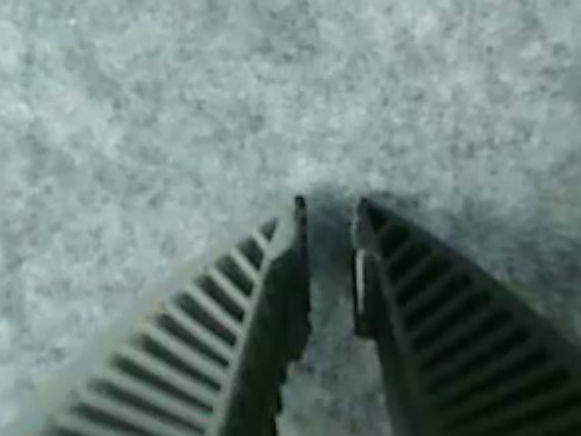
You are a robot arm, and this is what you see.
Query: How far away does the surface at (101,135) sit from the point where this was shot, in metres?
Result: 0.120 metres, roughly.
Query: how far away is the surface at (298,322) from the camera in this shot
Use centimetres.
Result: It's roughly 11.7 centimetres from the lens.
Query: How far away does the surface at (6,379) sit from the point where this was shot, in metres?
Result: The camera is 0.129 metres from the surface at (6,379).
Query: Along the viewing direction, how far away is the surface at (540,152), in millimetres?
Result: Close to 116 millimetres.
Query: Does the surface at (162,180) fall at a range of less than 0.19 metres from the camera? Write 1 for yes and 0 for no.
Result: 1
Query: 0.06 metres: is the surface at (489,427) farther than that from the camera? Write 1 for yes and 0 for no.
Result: 1
